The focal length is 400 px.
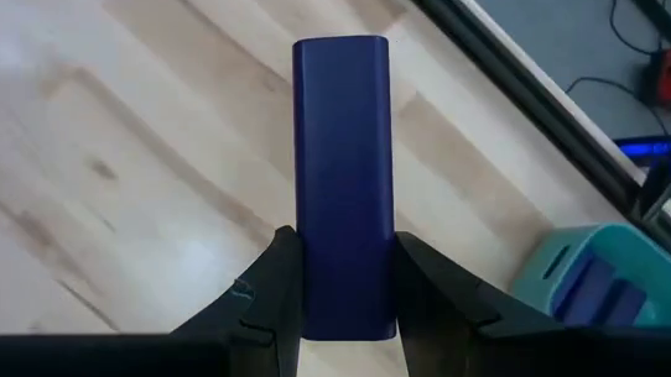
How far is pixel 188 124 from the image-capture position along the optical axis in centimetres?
31.3

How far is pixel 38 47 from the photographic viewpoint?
0.962ft

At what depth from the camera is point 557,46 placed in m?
1.309

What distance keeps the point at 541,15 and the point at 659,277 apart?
3.986 feet

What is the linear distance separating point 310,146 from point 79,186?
273 millimetres

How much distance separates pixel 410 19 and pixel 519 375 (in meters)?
0.341

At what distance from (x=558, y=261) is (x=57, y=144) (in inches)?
15.75

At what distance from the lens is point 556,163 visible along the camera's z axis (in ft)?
1.206

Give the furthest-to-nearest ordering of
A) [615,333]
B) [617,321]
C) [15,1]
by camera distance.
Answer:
[617,321]
[15,1]
[615,333]

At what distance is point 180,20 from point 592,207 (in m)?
0.391

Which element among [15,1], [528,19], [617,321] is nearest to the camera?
[15,1]

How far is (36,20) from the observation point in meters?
0.293

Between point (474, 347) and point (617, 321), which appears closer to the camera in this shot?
point (474, 347)

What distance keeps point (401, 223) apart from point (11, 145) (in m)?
0.311

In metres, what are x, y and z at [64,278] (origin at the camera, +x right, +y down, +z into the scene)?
(-0.206, 0.069, 0.295)

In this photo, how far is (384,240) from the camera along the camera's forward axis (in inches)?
4.02

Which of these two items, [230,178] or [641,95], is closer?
[230,178]

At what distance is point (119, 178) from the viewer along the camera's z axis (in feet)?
0.994

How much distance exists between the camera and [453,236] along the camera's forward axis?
0.350 meters

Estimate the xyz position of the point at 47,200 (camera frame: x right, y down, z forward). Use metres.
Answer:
(-0.219, 0.009, 0.293)

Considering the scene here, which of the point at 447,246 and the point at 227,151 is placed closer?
the point at 227,151

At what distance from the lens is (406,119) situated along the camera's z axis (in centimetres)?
34.4

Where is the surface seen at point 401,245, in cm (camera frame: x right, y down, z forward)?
(1.5, 1.3, 9.6)
